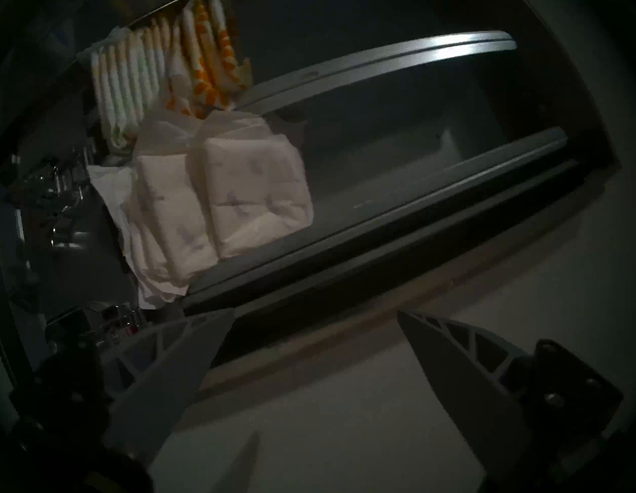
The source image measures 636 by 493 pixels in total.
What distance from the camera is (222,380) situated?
191mm

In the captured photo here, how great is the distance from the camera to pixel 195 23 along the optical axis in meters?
0.151

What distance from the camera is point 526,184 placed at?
18.9cm

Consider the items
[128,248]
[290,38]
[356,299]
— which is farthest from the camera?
[290,38]

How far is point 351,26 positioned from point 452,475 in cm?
53.2

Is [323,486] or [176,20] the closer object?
[176,20]

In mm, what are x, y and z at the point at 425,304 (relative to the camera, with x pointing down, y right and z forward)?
(50, 92, 207)

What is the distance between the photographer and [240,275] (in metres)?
0.174

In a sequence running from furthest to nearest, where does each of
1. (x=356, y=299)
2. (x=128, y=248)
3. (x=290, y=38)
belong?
(x=290, y=38) > (x=356, y=299) > (x=128, y=248)

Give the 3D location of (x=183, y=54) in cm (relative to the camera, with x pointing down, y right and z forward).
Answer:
(-13.8, -9.7, 15.1)

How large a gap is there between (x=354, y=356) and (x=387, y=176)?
0.186 metres

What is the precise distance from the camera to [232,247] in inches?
6.60

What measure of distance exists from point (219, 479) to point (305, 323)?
182 mm

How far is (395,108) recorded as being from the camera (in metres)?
0.266

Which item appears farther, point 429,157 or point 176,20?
point 429,157

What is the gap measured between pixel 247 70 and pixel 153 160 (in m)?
0.089

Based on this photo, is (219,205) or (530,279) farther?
(530,279)

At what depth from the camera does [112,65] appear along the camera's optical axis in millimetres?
142

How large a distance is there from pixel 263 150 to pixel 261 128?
0.056ft

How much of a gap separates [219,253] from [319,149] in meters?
0.159

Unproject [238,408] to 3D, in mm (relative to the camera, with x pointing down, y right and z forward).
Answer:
(138, -68, 195)

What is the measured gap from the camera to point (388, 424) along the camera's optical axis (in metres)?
0.205

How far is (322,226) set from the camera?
0.584 feet
